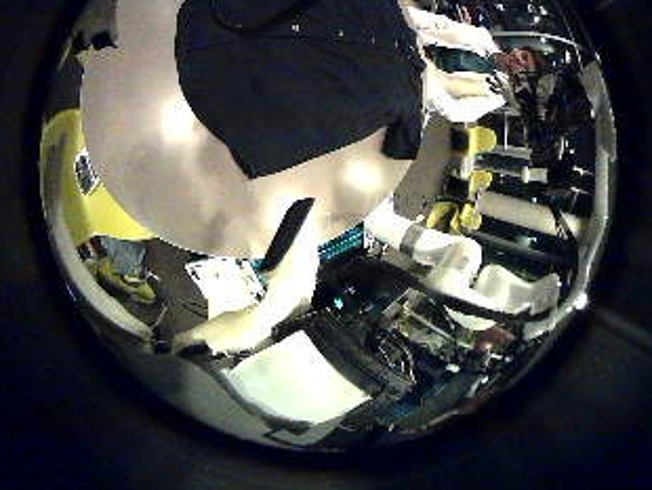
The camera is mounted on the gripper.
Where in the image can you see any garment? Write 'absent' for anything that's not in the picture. (295, 78)
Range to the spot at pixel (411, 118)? Somewhere near 27.6 centimetres.
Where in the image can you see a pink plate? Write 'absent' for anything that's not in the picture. absent
